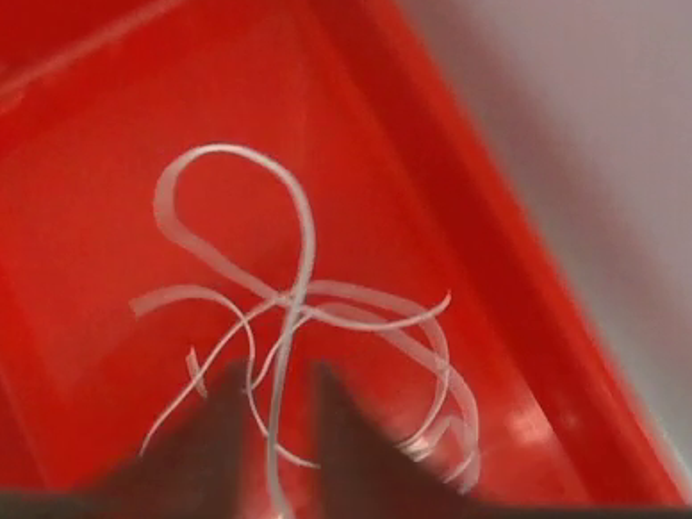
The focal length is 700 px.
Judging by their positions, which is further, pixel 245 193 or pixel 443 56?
pixel 245 193

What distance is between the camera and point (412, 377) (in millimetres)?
373

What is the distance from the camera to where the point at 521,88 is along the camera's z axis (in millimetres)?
349

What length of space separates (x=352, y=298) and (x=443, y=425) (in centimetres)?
8.3

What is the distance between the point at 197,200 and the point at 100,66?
0.345 ft

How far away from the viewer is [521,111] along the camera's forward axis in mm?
360

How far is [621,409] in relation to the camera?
30.4 centimetres

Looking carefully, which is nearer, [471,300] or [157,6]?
[471,300]

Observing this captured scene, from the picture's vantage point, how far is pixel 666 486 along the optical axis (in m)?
0.30

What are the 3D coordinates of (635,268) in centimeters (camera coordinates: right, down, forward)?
(13.6, 0.5, 34.3)

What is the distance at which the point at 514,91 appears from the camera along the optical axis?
355 millimetres

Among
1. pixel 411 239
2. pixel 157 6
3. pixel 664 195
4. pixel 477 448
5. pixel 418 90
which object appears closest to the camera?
pixel 664 195

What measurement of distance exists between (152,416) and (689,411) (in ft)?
0.89

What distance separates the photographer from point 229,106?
408 millimetres

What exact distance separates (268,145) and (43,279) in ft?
0.49

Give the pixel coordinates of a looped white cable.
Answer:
(304, 222)

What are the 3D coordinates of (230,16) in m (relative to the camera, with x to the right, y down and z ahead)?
(-0.070, -0.145, 0.421)

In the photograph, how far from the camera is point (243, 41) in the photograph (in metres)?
0.42
